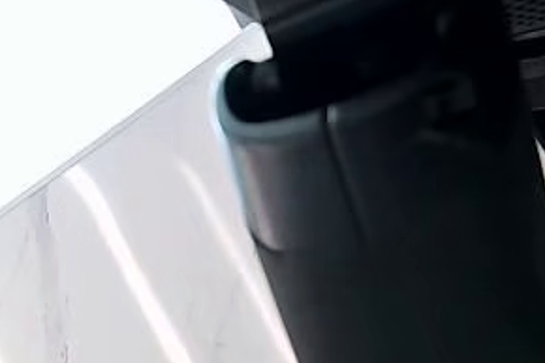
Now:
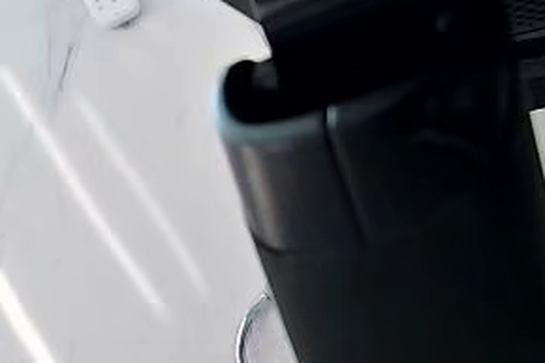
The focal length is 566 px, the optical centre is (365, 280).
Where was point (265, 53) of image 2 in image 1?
hidden
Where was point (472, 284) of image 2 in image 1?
on the gripper
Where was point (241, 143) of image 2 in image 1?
on the gripper
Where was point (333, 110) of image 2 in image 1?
on the gripper
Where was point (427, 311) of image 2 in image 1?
on the gripper
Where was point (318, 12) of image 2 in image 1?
on the gripper
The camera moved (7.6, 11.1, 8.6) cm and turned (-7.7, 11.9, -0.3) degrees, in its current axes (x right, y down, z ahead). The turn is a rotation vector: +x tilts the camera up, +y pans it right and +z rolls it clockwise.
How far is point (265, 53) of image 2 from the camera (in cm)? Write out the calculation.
In image 1: hidden, so can't triangulate
Depth ≈ 49.9 cm
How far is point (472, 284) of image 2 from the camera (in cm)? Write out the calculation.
In image 1: it moves with the camera, so can't triangulate
Depth ≈ 5.1 cm
